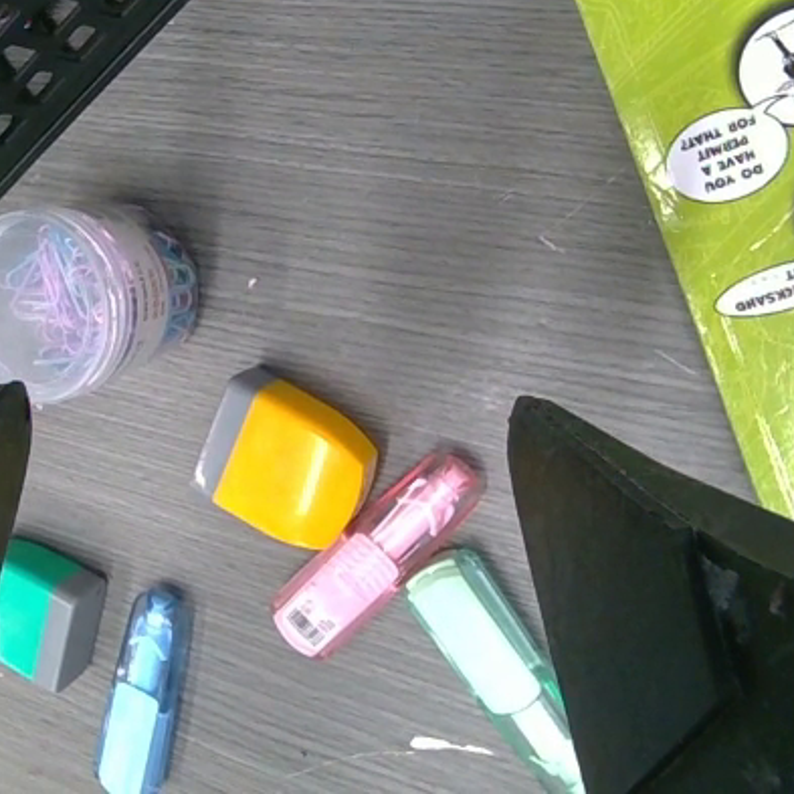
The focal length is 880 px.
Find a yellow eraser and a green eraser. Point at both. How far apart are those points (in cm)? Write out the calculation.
Yellow eraser: at (289, 455), depth ≈ 26.8 cm
Green eraser: at (45, 613), depth ≈ 31.8 cm
Difference in the image plane ≈ 11.1 cm
Depth difference = 31.8 - 26.8 = 5.0 cm
Total distance = sqrt(difference in the image plane^2 + depth difference^2) = sqrt(11.1^2 + 5.0^2) = 12.2 cm
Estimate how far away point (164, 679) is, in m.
0.316
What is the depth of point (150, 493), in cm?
31.9
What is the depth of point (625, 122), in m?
0.220
